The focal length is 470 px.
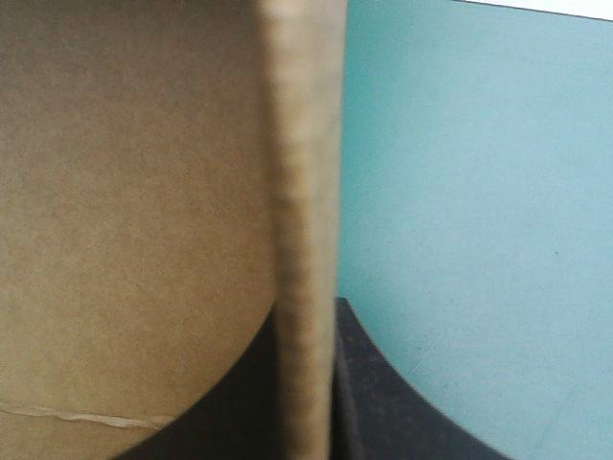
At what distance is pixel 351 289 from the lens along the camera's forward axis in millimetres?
363

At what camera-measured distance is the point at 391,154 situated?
0.403 metres

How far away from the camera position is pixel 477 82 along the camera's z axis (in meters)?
0.415

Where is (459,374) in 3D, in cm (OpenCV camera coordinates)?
(10.5, 11.4, 32.7)

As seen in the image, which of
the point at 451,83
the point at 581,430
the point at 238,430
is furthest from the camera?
the point at 451,83

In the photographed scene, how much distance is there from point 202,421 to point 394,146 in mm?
359

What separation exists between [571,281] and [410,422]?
321 mm

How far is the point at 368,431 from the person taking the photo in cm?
6.6

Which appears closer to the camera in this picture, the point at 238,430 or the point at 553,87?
the point at 238,430

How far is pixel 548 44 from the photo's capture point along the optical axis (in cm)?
41.6

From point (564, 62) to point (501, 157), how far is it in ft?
0.350

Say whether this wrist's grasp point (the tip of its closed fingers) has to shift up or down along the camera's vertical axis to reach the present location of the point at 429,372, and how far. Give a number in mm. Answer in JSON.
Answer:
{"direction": "down", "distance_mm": 82}

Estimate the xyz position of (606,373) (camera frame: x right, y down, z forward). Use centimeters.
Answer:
(19.7, 10.8, 31.2)

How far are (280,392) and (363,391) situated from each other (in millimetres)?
14

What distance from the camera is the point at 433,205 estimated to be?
379 mm

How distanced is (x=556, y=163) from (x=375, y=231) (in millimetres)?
151

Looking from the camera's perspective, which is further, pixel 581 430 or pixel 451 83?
pixel 451 83

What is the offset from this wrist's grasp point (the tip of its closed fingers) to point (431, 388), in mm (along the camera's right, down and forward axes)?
(85, 92, 204)

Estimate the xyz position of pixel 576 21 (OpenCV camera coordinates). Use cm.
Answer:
(23.9, -16.5, 42.2)

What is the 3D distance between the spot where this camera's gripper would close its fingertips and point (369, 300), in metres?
0.243

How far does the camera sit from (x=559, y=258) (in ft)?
1.135

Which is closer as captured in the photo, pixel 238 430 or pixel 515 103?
pixel 238 430

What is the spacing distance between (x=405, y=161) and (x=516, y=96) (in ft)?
0.359

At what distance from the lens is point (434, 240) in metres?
0.367

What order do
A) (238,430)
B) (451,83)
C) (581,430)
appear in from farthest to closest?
(451,83) → (581,430) → (238,430)

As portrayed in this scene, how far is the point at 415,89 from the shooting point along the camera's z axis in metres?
0.424

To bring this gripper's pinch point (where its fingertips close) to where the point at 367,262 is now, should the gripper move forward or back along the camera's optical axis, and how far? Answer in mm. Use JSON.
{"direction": "forward", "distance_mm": 248}
